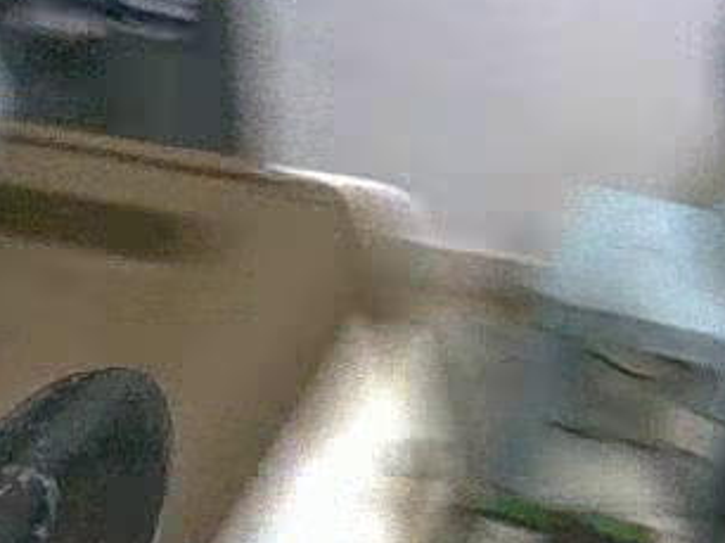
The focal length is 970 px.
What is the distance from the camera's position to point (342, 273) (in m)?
0.239

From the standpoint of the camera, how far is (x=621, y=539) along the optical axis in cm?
85.3

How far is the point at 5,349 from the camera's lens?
219 mm

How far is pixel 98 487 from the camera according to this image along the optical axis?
0.262 feet

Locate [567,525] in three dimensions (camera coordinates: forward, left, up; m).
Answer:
(0.873, -0.192, -0.238)

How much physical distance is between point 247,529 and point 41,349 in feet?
0.220

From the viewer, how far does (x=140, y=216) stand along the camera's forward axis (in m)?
0.249

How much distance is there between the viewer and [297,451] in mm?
210

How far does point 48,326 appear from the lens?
0.741ft

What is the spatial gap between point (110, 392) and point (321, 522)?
0.136 metres

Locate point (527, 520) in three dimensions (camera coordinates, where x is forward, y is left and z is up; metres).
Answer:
(0.882, -0.155, -0.235)

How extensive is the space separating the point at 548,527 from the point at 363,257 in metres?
0.690

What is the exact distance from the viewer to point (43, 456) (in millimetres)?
73

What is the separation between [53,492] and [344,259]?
0.173 m

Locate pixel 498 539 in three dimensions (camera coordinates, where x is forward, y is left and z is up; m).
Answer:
(0.870, -0.127, -0.249)

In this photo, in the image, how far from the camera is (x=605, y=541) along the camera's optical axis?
85.4 cm
